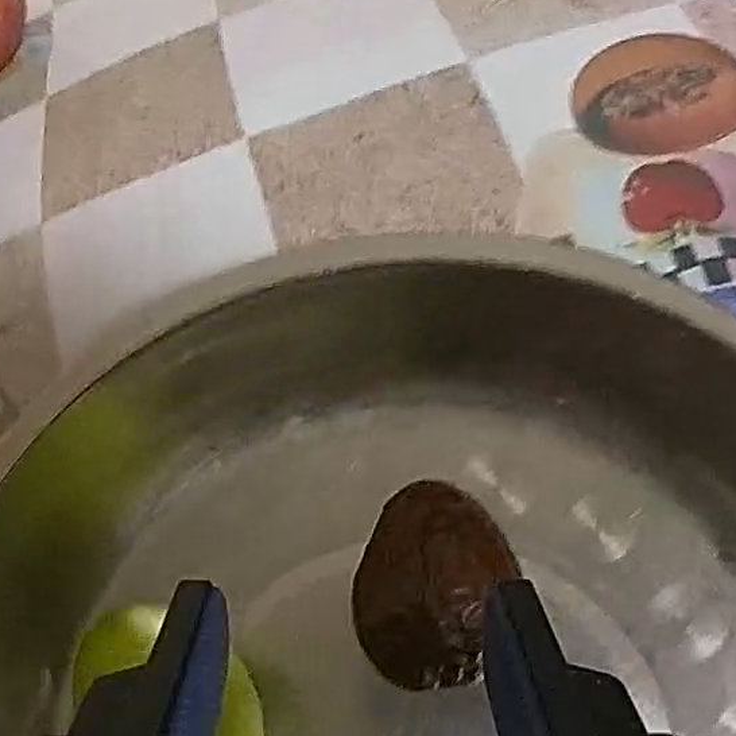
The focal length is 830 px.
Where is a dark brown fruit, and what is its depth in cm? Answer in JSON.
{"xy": [430, 564], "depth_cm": 15.4}
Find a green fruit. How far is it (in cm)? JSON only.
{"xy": [116, 643], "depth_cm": 16.2}
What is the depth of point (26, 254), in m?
0.233
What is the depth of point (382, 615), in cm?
15.7
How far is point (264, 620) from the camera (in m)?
0.188
